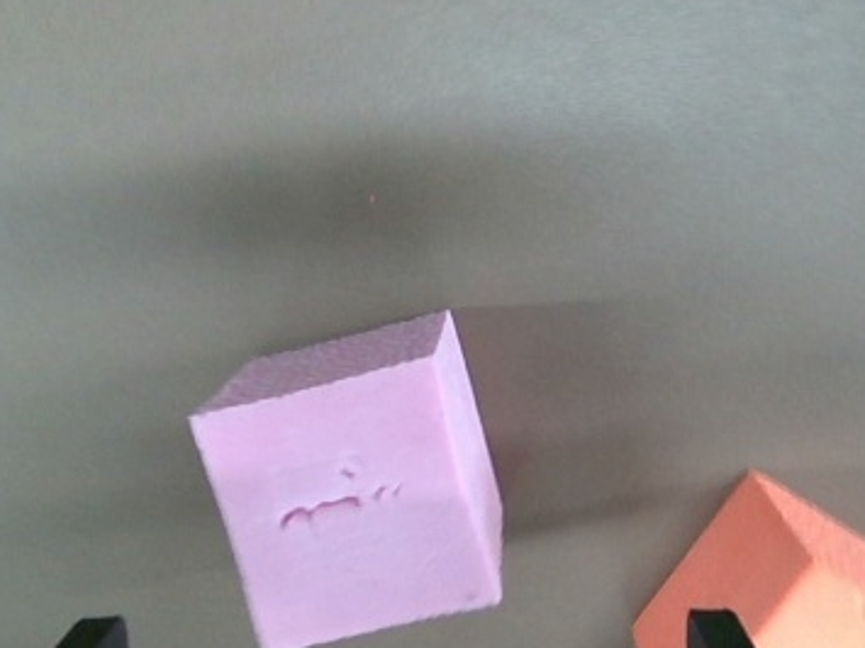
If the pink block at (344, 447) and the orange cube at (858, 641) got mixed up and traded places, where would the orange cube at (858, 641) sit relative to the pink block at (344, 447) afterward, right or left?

left

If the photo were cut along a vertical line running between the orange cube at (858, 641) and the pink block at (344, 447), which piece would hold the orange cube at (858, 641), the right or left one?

right

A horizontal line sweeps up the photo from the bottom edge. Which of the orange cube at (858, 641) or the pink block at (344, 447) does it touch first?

the orange cube

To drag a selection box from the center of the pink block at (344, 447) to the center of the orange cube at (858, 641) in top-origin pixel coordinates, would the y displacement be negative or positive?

positive

